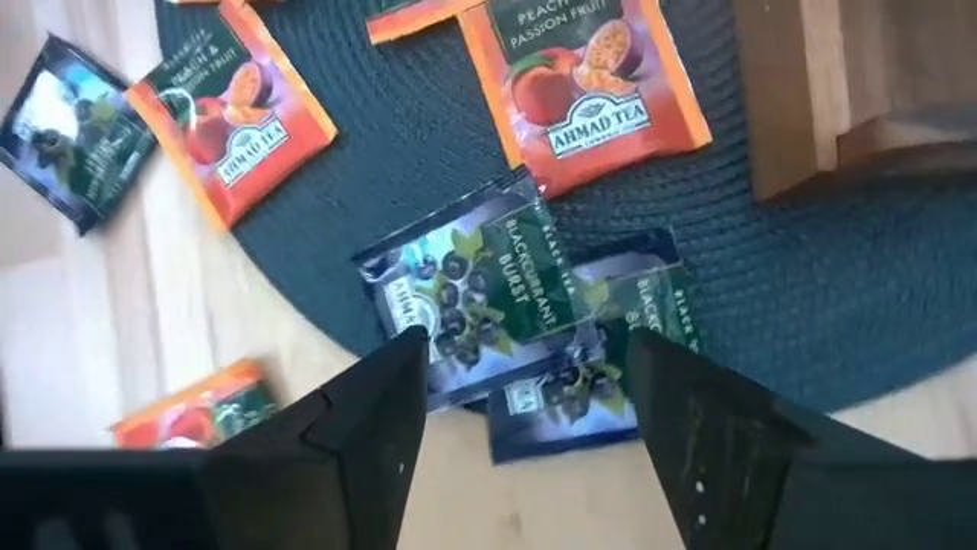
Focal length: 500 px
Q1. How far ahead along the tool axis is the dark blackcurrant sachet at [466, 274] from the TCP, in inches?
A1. 2.6 inches

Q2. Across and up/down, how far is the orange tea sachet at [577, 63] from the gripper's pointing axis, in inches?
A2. 0.7 inches to the right, 2.5 inches up

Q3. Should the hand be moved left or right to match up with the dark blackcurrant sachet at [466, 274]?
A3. left

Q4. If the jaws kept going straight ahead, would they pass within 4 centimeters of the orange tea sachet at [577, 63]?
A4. no

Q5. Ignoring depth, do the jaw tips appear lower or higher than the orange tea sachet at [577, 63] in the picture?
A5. lower

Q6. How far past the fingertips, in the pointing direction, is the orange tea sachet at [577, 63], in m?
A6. 0.088 meters

